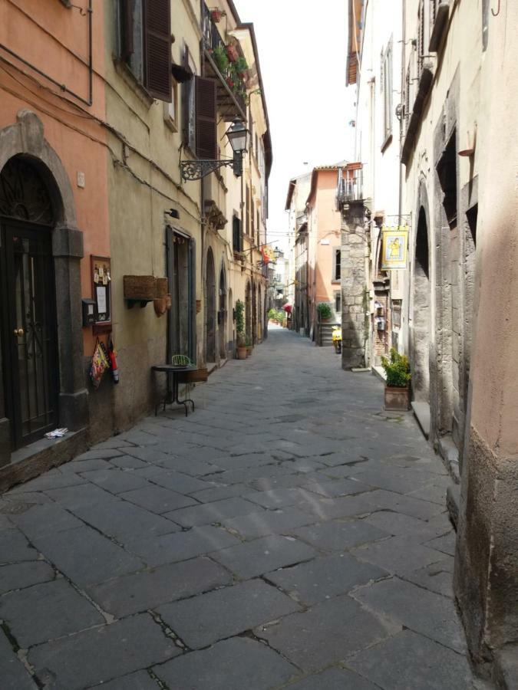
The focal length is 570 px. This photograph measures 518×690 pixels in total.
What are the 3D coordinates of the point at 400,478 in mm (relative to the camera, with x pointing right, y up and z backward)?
(1143, -1072, -4621)

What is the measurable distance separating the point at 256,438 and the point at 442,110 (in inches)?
140

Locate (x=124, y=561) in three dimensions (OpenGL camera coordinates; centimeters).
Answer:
(-72, -116, -306)

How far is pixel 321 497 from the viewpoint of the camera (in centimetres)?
411

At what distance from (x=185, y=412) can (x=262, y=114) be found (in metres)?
19.4

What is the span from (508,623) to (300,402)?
6635mm

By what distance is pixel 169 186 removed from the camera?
8.56 meters

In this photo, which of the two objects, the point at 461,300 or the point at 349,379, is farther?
the point at 349,379

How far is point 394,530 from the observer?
3.51 meters

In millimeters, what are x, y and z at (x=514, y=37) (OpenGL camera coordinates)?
(896, 1081, -2014)

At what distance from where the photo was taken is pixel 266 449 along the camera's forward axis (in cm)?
554

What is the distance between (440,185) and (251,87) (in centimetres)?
1631

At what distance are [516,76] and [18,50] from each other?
3634 mm

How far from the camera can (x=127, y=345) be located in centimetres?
651

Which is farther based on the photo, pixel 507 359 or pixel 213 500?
pixel 213 500

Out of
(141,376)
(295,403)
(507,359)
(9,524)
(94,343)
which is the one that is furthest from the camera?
(295,403)

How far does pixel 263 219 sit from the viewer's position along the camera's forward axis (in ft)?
102

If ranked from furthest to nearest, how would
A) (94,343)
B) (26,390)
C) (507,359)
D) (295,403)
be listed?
1. (295,403)
2. (94,343)
3. (26,390)
4. (507,359)

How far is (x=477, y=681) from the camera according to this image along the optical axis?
208 centimetres

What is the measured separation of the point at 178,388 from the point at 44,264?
411 centimetres

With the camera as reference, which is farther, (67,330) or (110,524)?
(67,330)

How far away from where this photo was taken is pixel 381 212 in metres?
11.3

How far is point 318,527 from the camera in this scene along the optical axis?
3.53 m
